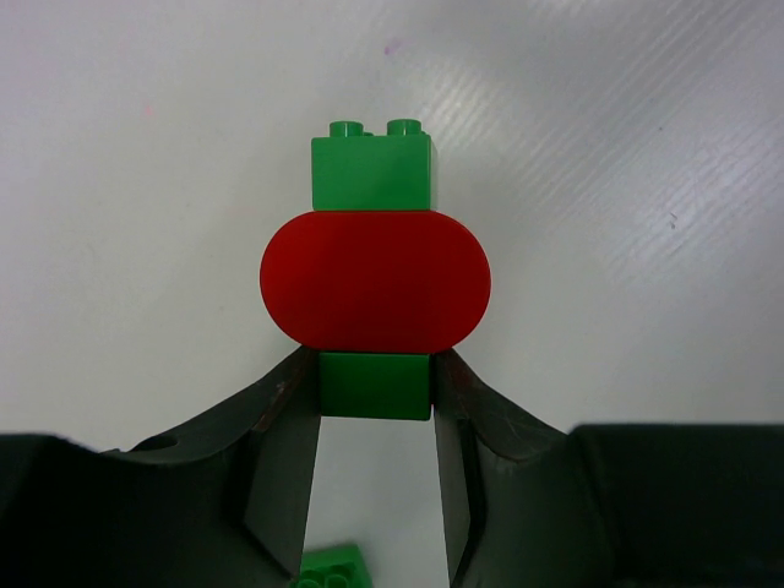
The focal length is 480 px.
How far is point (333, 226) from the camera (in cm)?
11.6
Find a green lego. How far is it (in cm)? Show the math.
Position in the image: (363, 172)
Edges: (311, 164), (435, 164)
Apparent span = 435 - 311 = 124 px
True span ≈ 3.0 cm
Distance = focal length × true span / apparent span = 480 × 3.0 / 124 = 11.6 cm
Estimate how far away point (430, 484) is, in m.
0.243
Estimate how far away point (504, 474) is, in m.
0.044
